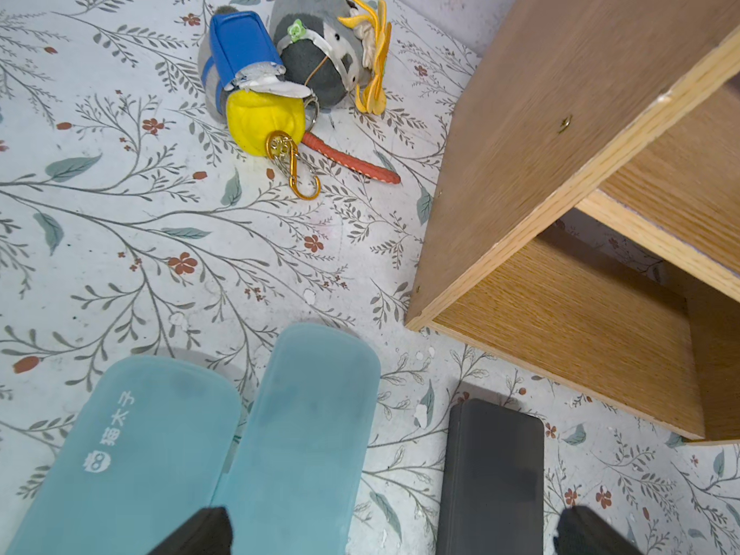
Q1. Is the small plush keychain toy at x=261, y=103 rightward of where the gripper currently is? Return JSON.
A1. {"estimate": false}

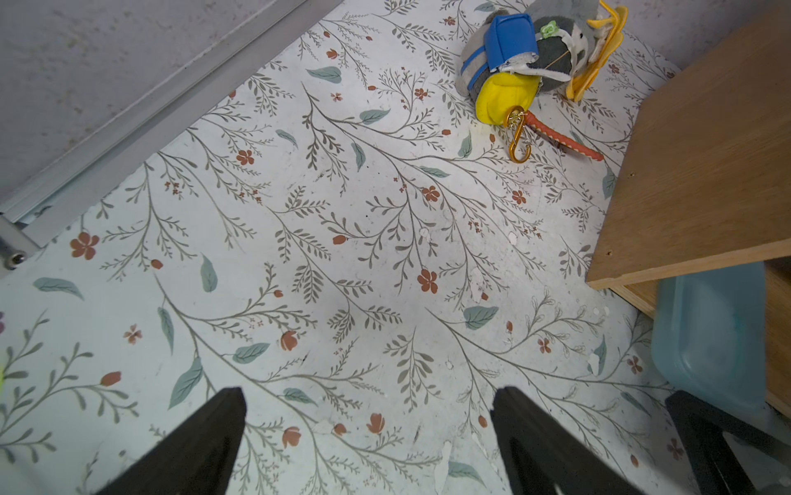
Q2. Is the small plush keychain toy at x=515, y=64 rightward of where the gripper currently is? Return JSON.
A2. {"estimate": true}

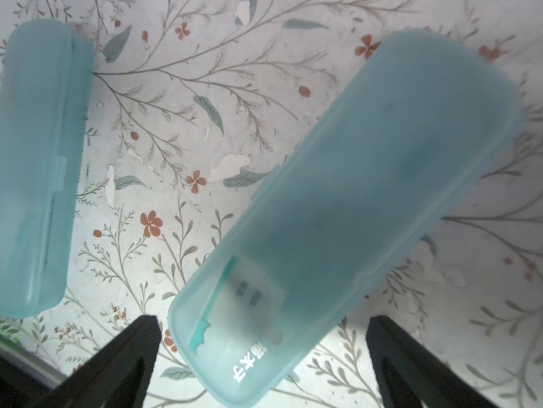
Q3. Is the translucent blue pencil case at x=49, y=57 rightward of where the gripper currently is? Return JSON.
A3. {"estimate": false}

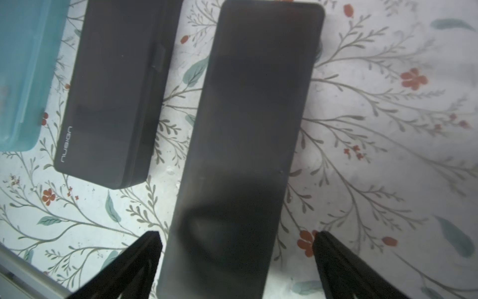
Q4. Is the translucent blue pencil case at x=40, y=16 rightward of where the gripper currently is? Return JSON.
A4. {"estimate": false}

